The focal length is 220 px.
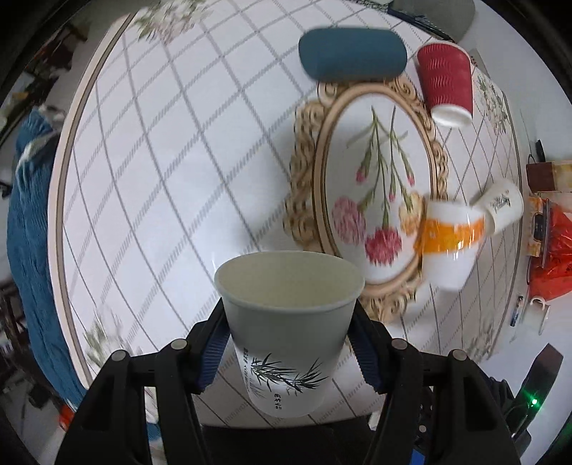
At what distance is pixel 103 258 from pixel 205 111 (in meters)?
0.208

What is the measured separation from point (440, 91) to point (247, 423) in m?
0.540

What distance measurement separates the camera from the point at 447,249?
19.2 cm

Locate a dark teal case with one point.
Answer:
(352,54)

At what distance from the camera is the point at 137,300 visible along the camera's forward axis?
0.206m

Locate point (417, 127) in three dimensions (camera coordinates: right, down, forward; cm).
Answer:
(17.2, -15.2, 22.2)

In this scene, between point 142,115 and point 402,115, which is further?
point 402,115

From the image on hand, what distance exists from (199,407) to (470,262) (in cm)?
39.7

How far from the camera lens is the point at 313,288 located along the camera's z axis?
0.287 feet

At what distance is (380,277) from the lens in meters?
0.238

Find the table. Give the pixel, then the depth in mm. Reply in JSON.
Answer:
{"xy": [143, 179], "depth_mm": 192}

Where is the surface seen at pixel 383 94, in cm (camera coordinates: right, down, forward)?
(12.3, -18.9, 21.2)

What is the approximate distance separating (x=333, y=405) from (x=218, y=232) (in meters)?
0.288

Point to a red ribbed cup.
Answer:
(445, 81)

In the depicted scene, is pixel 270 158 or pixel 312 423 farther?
pixel 312 423

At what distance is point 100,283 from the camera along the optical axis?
0.644ft

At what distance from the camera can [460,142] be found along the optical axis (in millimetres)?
233

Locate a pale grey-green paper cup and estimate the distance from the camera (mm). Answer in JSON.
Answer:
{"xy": [290, 322], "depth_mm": 72}

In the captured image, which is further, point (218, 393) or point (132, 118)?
point (218, 393)

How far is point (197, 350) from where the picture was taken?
0.233 feet

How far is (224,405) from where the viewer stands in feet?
0.766
